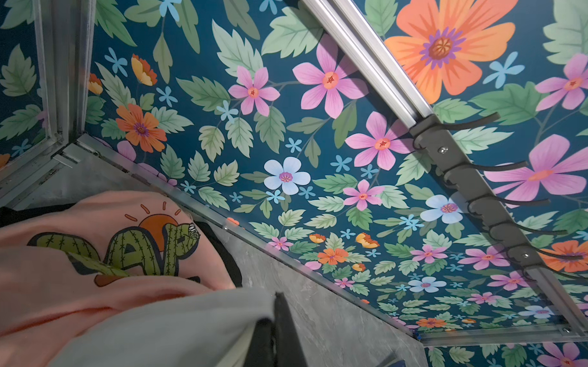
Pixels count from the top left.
I need to know which of the spot at pixel column 236, row 190 and the spot at pixel column 253, row 44 is farther from the camera. Reply in plain English.

The spot at pixel column 236, row 190, it's more distant.

What is the true 3D distance from the spot at pixel column 25, row 166 to the spot at pixel column 412, row 44? [cm] Reply in plain English.

I'd say 55.4 cm.

Relative to the camera, is the spot at pixel column 318, row 155 farther off than the spot at pixel column 412, row 44? Return a boolean.

True

Give the depth of the spot at pixel column 377, row 36 relative to the camera. [cm] Reply in plain English.

The depth is 22.8 cm.

From this vantage point, how far off is the spot at pixel column 25, row 166? [cm] Reply in plain English.

Depth: 29.9 cm.

What is the distance between the camera and the spot at pixel column 244, row 271? [cm] Reply in plain English.

45.1 cm.

Let me check the distance from the spot at pixel column 236, row 190 to the spot at pixel column 244, row 271. [cm] Reply in plain English.

It's about 16.4 cm.

